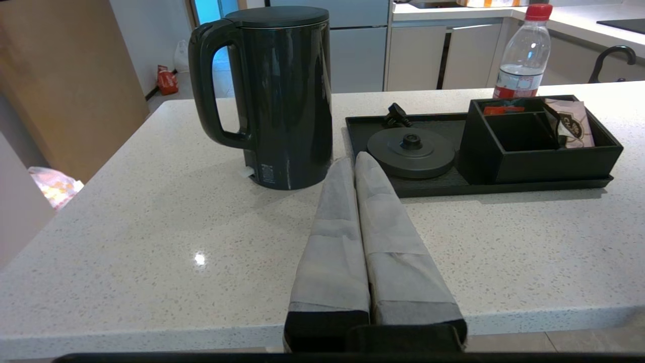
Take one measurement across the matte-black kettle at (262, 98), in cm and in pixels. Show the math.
True size ≈ 17.3 cm
Opposite edges: (195, 100), (331, 96)
Size in the image = √((331 - 195)² + (100 - 96)²) = 136 px
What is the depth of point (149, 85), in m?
3.198
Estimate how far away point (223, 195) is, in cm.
47.4
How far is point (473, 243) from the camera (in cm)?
39.1
